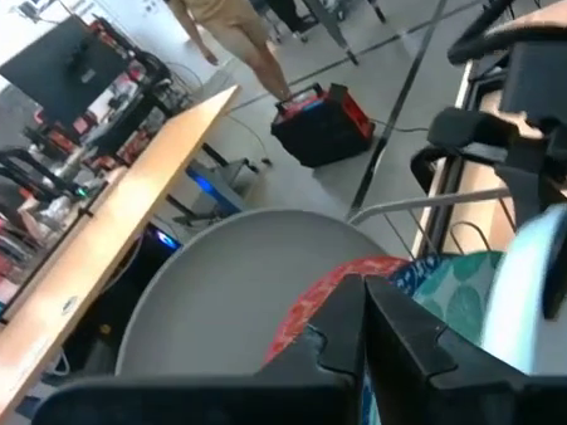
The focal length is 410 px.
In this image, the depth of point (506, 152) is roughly 23.9 cm.
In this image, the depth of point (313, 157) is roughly 247.7 cm.
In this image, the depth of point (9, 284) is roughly 208.9 cm.
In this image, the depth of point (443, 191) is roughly 50.6 cm.
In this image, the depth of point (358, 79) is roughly 294.6 cm.
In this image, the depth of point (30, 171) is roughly 256.5 cm.
